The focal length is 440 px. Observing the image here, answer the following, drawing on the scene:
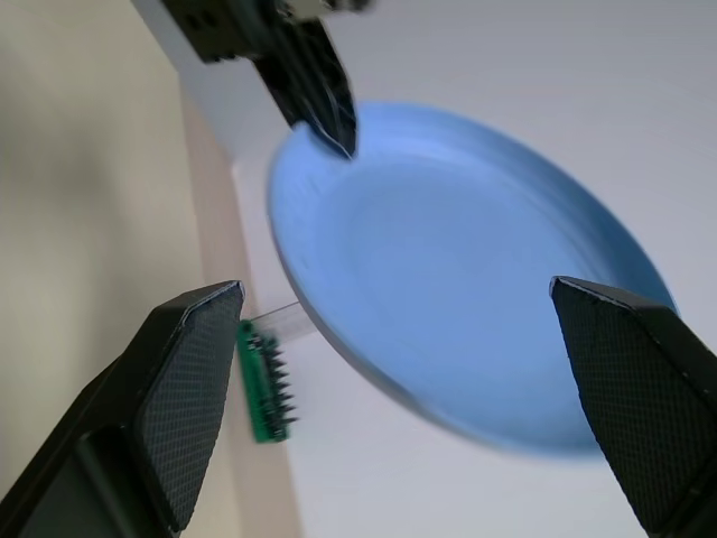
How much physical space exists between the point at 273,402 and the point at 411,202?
465mm

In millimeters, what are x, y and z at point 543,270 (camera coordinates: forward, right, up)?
(214, 94, 0)

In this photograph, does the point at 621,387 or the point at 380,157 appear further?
the point at 380,157

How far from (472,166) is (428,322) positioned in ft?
0.383

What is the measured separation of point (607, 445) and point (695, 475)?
18mm

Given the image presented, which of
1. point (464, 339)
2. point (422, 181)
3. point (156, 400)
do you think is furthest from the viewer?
point (422, 181)

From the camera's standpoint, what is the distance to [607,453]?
0.257 feet

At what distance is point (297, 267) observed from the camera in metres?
0.159

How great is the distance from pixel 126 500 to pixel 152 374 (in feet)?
0.057

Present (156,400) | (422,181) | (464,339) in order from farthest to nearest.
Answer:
(422,181)
(464,339)
(156,400)

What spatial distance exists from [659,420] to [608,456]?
0.051 feet

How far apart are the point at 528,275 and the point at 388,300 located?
0.254 feet

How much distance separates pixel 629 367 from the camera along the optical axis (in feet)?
0.241

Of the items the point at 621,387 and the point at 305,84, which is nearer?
the point at 621,387

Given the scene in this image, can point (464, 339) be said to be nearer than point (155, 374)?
No

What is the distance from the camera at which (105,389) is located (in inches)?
2.40

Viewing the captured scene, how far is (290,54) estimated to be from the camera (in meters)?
0.194

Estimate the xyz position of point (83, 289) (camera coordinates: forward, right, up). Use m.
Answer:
(0.315, -0.193, -0.014)

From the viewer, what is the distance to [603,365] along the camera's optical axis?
8.1 cm

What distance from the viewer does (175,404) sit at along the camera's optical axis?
0.067 meters

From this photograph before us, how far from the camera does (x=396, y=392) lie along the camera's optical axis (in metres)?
0.124

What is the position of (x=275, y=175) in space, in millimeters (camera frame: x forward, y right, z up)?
(177, -31, 38)

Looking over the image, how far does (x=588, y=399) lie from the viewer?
0.281 feet
